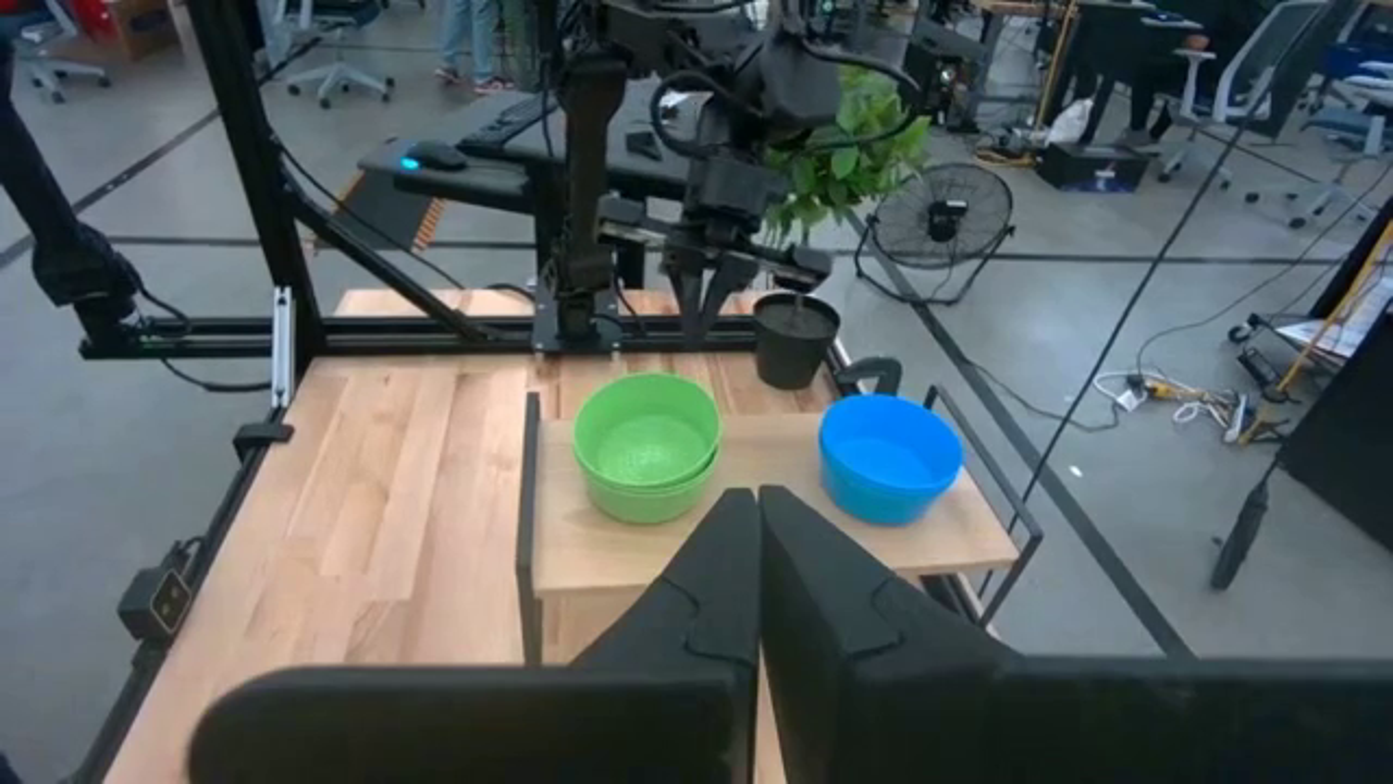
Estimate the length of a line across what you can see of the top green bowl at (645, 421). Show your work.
Actual size: about 12.1 cm
Opposite edges: (575, 431), (719, 431)
Apparent size = 719 - 575 = 144 px
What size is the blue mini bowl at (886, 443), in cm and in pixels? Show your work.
Actual size: about 11.4 cm
Opposite edges: (823, 459), (963, 459)
Apparent size = 963 - 823 = 140 px
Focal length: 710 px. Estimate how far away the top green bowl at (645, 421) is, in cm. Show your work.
Distance from the camera = focal length * actual size / apparent size = 710 * 12.1 / 144 = 59.7 cm
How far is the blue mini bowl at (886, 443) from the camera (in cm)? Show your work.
Distance from the camera = focal length * actual size / apparent size = 710 * 11.4 / 140 = 57.8 cm
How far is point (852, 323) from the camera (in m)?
2.729
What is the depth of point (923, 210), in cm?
278.5
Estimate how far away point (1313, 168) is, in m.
4.385
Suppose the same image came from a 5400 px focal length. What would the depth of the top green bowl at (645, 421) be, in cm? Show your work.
Distance from the camera = focal length * actual size / apparent size = 5400 * 12.1 / 144 = 453.8 cm
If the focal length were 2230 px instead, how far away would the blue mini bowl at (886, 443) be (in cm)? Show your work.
Distance from the camera = focal length * actual size / apparent size = 2230 * 11.4 / 140 = 181.6 cm
